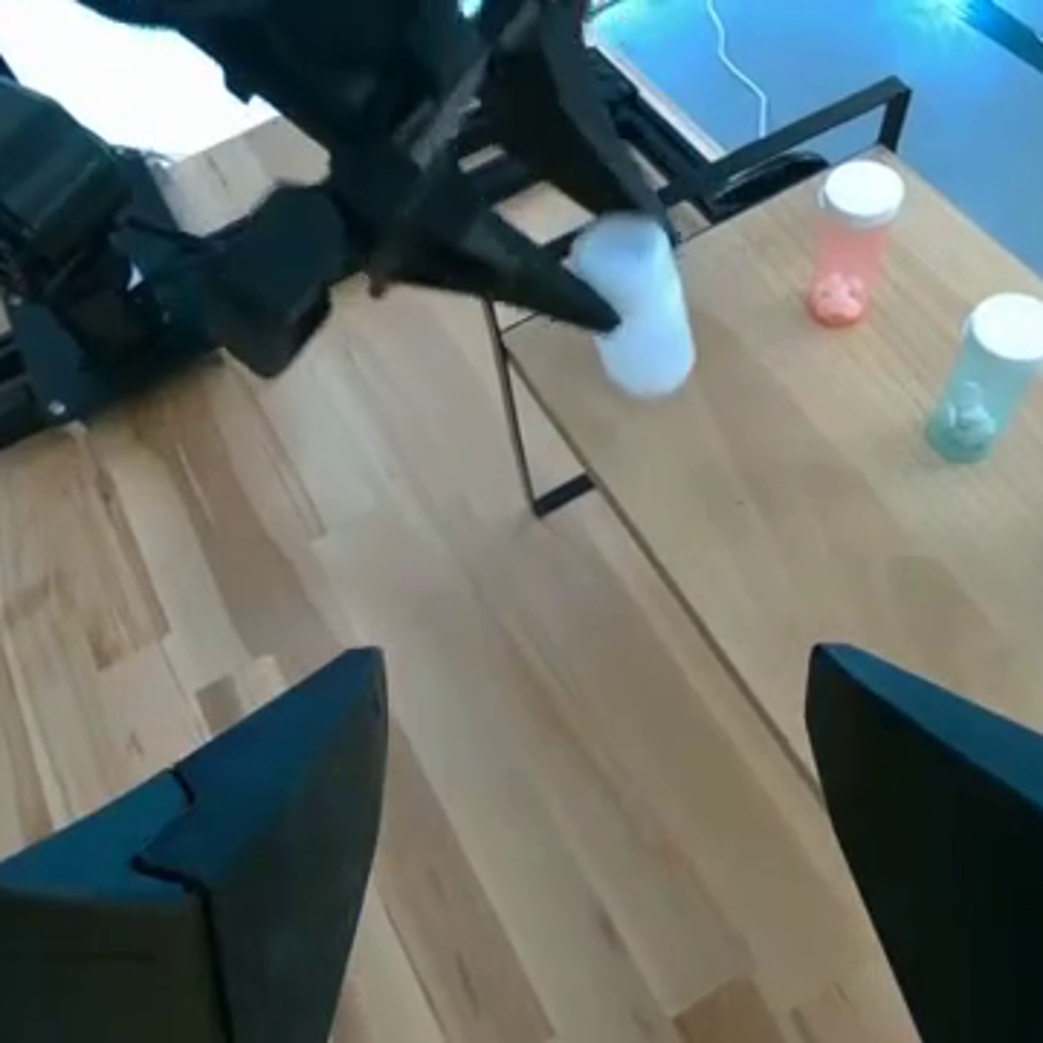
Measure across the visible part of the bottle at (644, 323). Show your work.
Real size ≈ 6.7 cm
Edges: (605, 215), (669, 392)
Size in the image = √((669 - 605)² + (392 - 215)²) = 188 px
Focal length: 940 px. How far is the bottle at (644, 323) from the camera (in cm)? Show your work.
Depth = focal length × real size / size in the image = 940 × 6.7 / 188 = 33.5 cm
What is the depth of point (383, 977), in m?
0.414
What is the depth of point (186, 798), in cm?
6.9
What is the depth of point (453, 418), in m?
0.557
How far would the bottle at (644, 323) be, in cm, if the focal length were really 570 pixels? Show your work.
Depth = focal length × real size / size in the image = 570 × 6.7 / 188 = 20.3 cm
